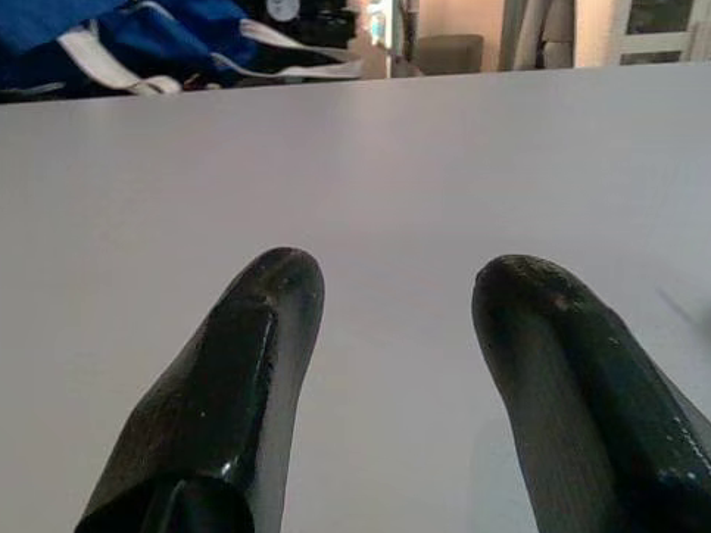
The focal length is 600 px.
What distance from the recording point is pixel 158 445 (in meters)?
0.062

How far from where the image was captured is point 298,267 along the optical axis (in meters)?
0.097

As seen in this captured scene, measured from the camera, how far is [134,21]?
0.712 m

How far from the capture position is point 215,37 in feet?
2.547

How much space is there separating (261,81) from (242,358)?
73.0cm

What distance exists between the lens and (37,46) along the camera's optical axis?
65.0 centimetres

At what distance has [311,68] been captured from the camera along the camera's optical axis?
748mm

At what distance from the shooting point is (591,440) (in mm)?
65

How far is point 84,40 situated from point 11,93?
112 millimetres

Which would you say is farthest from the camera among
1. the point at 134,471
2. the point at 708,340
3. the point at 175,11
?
the point at 175,11

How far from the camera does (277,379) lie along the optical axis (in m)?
0.071

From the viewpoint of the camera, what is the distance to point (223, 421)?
0.062 m

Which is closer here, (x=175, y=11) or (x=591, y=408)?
(x=591, y=408)

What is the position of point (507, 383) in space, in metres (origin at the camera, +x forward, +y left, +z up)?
(0.097, -0.024, -0.019)

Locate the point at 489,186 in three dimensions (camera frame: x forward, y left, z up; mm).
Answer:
(397, -89, 54)

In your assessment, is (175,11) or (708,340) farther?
(175,11)

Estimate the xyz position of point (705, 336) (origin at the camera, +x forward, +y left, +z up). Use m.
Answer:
(0.257, -0.149, -0.030)

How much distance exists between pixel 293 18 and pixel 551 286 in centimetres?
90.7

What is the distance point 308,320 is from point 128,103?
580mm

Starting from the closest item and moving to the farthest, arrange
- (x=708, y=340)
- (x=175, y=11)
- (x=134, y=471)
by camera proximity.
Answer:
(x=134, y=471), (x=708, y=340), (x=175, y=11)

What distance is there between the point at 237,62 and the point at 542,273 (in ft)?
2.479

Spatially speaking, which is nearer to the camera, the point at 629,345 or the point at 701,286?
the point at 629,345

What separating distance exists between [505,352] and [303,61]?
0.745 meters
